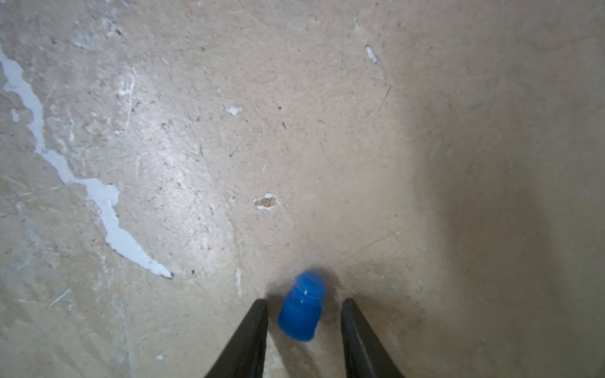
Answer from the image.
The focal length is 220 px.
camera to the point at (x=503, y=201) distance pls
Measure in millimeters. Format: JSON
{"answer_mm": 94}

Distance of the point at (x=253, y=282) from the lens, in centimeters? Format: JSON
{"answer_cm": 9.8}

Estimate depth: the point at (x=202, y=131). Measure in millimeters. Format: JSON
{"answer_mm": 92}

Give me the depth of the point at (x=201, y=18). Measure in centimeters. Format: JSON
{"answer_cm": 8.8}

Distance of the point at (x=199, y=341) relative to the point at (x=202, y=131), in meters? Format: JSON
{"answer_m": 0.088}

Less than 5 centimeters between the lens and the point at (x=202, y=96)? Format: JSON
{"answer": false}

